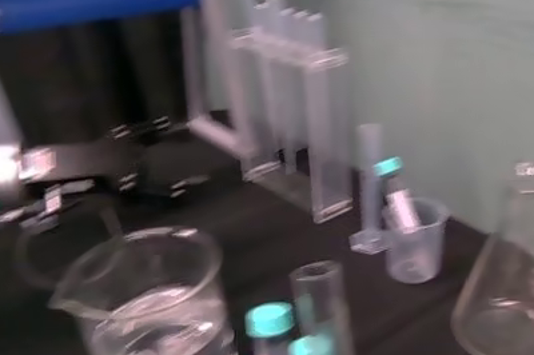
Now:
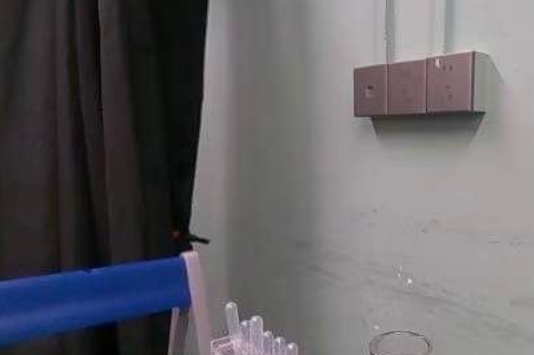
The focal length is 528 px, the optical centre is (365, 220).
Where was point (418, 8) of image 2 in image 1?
out of view
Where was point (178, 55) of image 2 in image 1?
out of view
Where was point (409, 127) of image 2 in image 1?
out of view
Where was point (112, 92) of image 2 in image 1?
out of view
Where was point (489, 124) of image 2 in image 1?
out of view
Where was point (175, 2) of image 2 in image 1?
out of view
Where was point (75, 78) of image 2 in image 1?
out of view
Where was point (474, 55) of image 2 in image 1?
out of view
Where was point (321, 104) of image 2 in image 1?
out of view
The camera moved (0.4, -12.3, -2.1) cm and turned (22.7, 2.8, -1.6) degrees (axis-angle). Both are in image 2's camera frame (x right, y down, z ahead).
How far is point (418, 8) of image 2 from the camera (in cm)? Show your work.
In image 1: out of view, so can't triangulate
Estimated depth ≈ 86.4 cm
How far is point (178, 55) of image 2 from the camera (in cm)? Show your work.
In image 1: out of view, so can't triangulate
Estimated depth ≈ 120.4 cm
